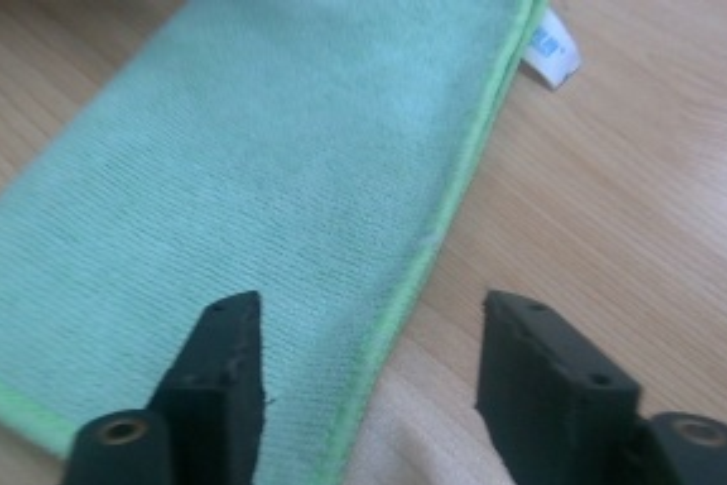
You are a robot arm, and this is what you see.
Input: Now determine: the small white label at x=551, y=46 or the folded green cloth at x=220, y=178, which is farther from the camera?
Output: The small white label sits farther back.
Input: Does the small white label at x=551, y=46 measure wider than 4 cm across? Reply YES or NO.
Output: NO.
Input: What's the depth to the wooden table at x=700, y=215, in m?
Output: 0.177 m from the camera.
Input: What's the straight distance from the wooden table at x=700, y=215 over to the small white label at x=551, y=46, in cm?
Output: ~8.4 cm
